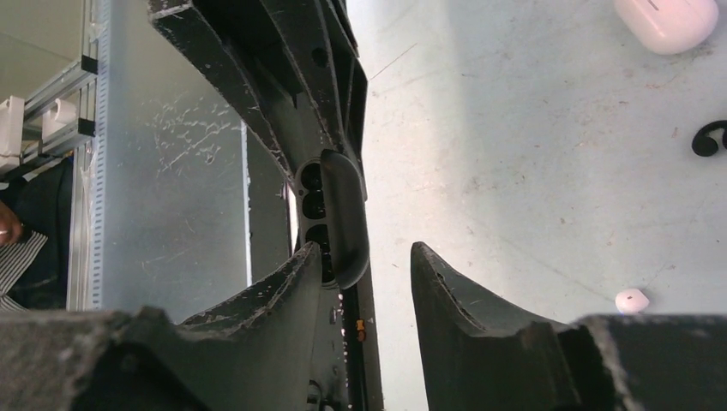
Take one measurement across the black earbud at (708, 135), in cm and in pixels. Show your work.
Actual size ≈ 2.1 cm
Edges: (708, 123), (708, 156)
Apparent size = 156 - 123 = 33 px
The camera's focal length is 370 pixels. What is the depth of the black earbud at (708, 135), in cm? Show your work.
Distance from the camera = focal length × actual size / apparent size = 370 × 2.1 / 33 = 23.5 cm
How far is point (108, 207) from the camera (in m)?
0.605
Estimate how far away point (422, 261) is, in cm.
12.0
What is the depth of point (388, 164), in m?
0.352
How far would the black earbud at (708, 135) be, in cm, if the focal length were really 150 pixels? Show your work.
Distance from the camera = focal length × actual size / apparent size = 150 × 2.1 / 33 = 9.5 cm
